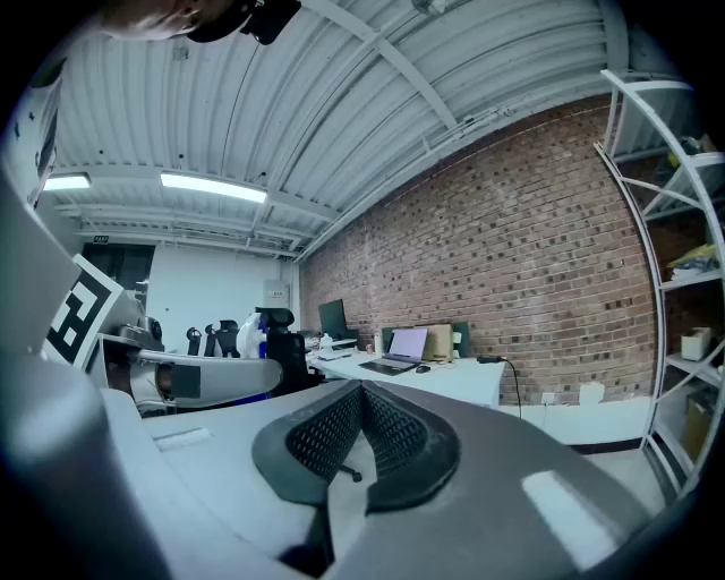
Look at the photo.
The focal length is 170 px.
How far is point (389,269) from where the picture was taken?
Point (389,269) sits about 5.6 ft away.
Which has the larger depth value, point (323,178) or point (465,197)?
I'd go with point (323,178).
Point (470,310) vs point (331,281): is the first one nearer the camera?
Yes.
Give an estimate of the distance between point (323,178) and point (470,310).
Approximately 6.8 ft.
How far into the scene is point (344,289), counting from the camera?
About 7.2 ft from the camera.
